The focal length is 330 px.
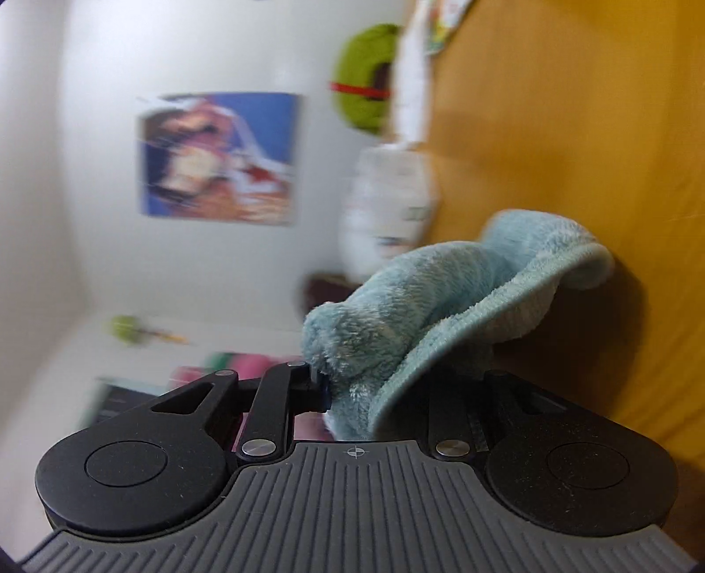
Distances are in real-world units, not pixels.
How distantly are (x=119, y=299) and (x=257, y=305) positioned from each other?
3.933ft

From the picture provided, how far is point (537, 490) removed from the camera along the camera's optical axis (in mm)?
46

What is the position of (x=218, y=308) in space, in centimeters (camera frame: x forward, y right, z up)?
(216.4, -99.5, -18.7)

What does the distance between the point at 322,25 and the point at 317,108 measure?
48.9cm

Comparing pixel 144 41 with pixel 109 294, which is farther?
pixel 109 294

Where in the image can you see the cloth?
(422,308)

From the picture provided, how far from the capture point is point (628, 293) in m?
0.093

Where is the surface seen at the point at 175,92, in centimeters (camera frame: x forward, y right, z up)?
(144.1, -106.5, 108.8)

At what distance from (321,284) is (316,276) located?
0.063 m

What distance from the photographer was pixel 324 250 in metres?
2.010

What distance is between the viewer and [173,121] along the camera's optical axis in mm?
1528

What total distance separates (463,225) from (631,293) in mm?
180

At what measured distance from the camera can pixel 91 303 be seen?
2081 millimetres

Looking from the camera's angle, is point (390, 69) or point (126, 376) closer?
point (390, 69)

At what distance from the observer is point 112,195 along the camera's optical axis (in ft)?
5.536

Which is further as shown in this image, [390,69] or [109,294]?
[109,294]

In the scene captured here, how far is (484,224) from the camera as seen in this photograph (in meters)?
0.224

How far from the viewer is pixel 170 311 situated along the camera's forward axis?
7.082ft
